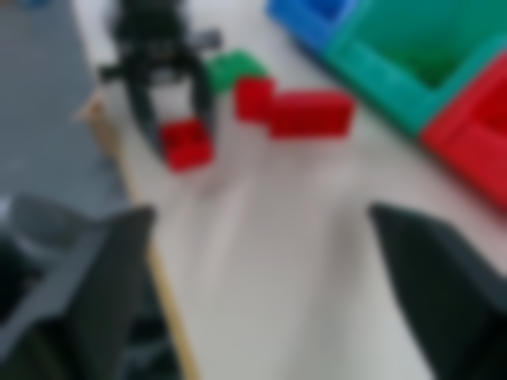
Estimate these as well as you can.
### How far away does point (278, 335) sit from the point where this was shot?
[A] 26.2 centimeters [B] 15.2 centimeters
B

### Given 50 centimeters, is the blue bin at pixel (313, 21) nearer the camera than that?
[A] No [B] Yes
B

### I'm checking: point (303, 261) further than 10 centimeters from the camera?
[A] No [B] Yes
B

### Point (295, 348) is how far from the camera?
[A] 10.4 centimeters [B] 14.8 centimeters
B

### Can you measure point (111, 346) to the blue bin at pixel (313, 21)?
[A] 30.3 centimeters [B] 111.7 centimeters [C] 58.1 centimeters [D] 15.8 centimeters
A

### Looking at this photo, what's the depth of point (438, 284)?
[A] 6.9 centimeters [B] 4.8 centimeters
A

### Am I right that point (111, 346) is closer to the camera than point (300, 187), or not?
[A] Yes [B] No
A

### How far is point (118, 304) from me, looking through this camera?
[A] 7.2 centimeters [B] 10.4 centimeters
A

